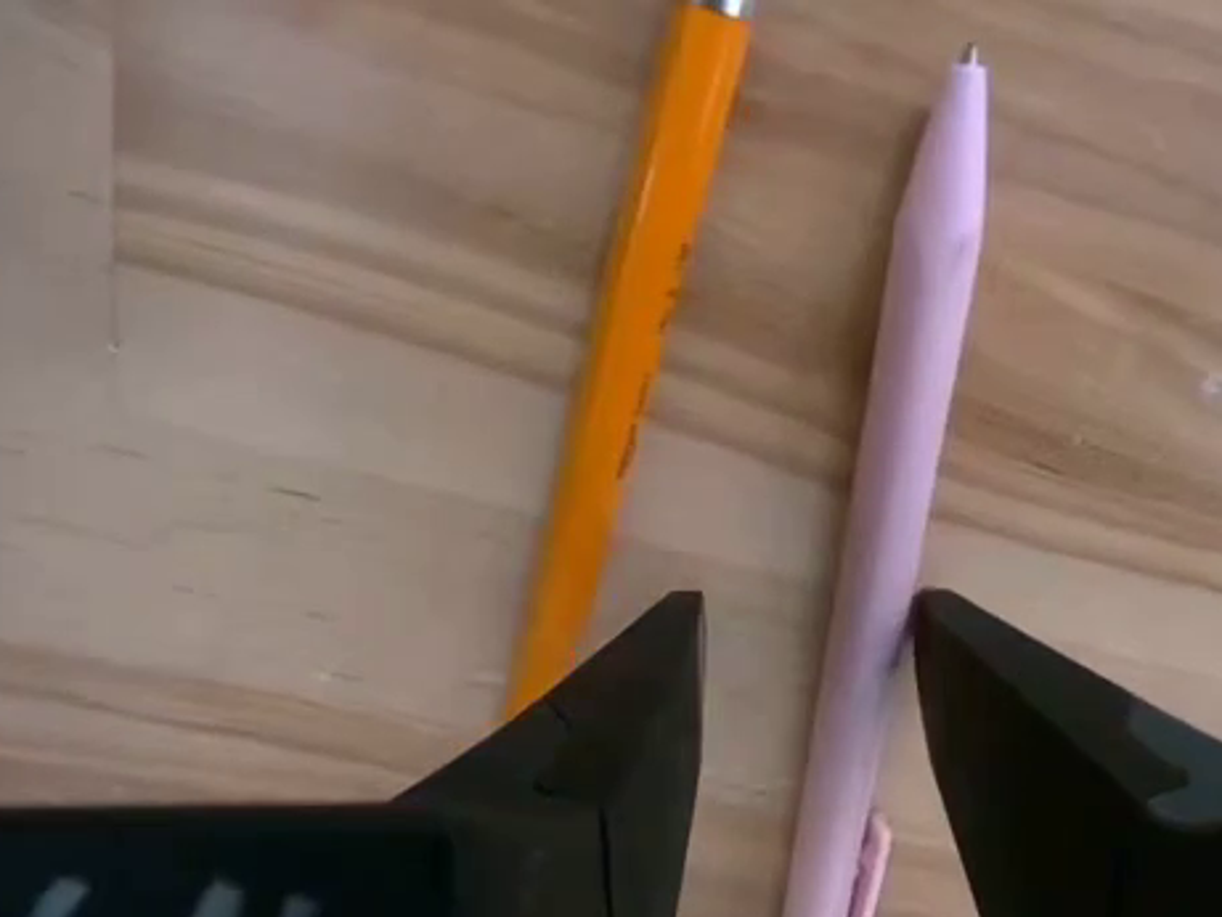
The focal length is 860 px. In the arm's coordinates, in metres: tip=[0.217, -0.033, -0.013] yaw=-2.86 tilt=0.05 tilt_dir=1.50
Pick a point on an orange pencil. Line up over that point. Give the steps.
Orange pencil: pixel (690, 102)
Where the gripper would land: (823, 624)
Error right in the picture ~ -0.016 m
Error up in the picture ~ 0.061 m
Picture right, in the arm's axes = (cos(yaw), sin(yaw)) = (cos(-2.86), sin(-2.86)) = (-0.961, -0.278)
Picture up, in the arm's axes = (-sin(yaw), cos(yaw)) = (0.278, -0.961)
Move = error right * picture right + error up * picture up = -0.016 * (-0.961, -0.278) + 0.061 * (0.278, -0.961) = (0.032, -0.054) m
Goal = tip + move = (0.217, -0.033) + (0.032, -0.054) = (0.249, -0.087) m
Distance to move = sqrt(0.032**2 + (-0.054)**2) = 0.063 m
Lined up already (within 0.02 m)? 0.063 >= 0.02, so no
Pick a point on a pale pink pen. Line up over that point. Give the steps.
Pale pink pen: pixel (838, 862)
Where the gripper would land: (823, 624)
Error right in the picture ~ 0.003 m
Error up in the picture ~ -0.038 m
Picture right, in the arm's axes = (cos(yaw), sin(yaw)) = (cos(-2.86), sin(-2.86)) = (-0.961, -0.278)
Picture up, in the arm's axes = (-sin(yaw), cos(yaw)) = (0.278, -0.961)
Move = error right * picture right + error up * picture up = 0.003 * (-0.961, -0.278) + (-0.038) * (0.278, -0.961) = (-0.013, 0.036) m
Goal = tip + move = (0.217, -0.033) + (-0.013, 0.036) = (0.204, 0.003) m
Distance to move = sqrt((-0.013)**2 + 0.036**2) = 0.038 m
Lined up already (within 0.02 m)? 0.038 >= 0.02, so no
